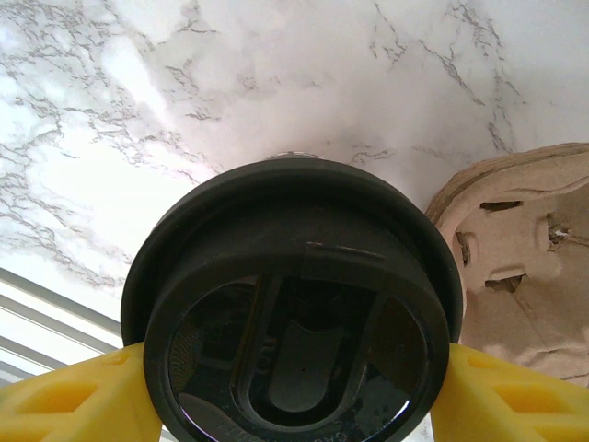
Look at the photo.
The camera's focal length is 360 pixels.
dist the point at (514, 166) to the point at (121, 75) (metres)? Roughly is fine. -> 0.18 meters
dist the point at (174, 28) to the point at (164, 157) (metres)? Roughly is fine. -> 0.06 meters
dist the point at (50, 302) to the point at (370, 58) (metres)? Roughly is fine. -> 0.23 meters
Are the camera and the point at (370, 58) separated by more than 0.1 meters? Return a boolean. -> true
